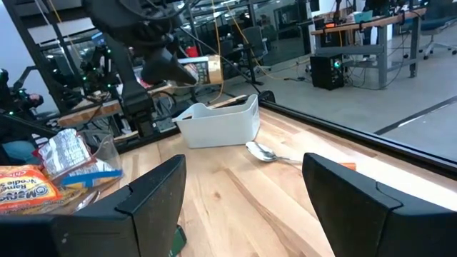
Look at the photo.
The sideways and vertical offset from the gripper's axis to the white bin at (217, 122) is 3.4 cm left and 11.7 cm down.
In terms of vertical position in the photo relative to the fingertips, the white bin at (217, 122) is further up.
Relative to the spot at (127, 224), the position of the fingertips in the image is higher.
